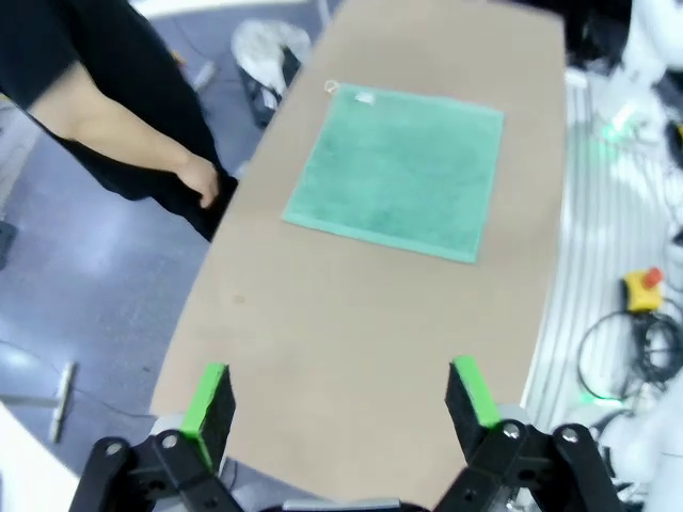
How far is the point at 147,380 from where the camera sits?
158.9 cm

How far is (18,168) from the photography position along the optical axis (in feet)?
7.781

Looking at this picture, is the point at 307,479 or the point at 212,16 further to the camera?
the point at 212,16

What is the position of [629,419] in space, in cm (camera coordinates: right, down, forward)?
(43.1, 23.4, 42.8)

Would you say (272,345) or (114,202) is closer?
(272,345)

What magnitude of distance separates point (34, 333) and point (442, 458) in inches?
94.14

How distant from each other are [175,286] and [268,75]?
1.044m

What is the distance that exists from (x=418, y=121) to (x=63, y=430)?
221.6 centimetres

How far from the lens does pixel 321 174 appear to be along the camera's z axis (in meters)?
0.711

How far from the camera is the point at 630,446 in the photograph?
389 mm

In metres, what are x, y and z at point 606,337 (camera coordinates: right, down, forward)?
(0.541, 0.152, 0.647)

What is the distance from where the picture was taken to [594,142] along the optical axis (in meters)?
0.787

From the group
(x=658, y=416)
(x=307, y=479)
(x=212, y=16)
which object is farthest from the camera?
(x=212, y=16)

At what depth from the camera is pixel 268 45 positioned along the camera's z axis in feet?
4.821

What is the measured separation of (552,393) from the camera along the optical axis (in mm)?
639

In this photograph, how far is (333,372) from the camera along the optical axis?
59.3 cm

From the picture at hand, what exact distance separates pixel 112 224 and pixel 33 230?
0.856 meters

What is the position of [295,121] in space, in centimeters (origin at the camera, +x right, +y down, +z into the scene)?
(-9.5, -29.7, 77.0)

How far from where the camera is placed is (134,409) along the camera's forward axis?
1.555 m

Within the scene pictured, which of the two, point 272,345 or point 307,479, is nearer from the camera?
point 307,479

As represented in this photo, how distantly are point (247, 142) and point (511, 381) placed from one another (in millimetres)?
1756

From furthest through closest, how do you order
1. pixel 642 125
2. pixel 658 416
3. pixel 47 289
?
pixel 47 289, pixel 642 125, pixel 658 416

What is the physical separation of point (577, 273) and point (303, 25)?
2.258 metres
